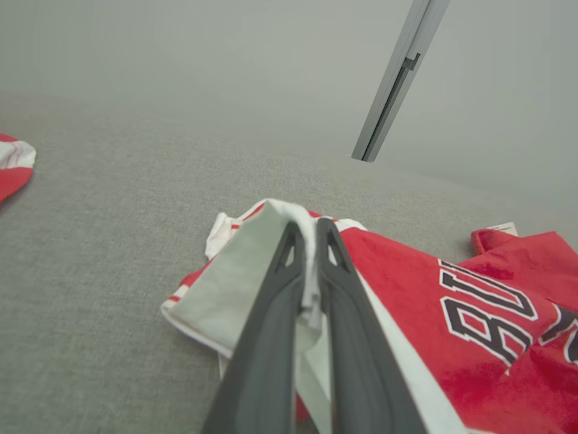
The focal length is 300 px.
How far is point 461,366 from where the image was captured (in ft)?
0.501

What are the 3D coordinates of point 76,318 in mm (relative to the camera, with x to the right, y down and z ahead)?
(-109, 52, 160)

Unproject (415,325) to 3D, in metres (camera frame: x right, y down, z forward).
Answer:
(0.072, 0.062, 0.163)

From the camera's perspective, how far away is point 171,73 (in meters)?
0.611

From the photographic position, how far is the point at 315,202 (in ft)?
0.936

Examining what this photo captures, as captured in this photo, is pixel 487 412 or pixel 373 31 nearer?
pixel 487 412

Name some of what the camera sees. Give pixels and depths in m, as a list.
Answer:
- garment (474,320): 0.167 m

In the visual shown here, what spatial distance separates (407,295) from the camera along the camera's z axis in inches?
6.94

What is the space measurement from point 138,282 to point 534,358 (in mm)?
258

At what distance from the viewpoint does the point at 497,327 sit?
0.165 m

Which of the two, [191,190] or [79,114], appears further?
[79,114]

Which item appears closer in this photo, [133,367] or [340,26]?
[133,367]

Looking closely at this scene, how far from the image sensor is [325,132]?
2.227ft

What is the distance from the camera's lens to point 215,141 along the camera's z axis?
35.4cm

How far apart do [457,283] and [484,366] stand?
0.051 metres

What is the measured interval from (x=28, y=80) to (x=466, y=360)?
872 millimetres

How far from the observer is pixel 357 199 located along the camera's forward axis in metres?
0.309

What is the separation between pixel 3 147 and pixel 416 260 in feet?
1.046
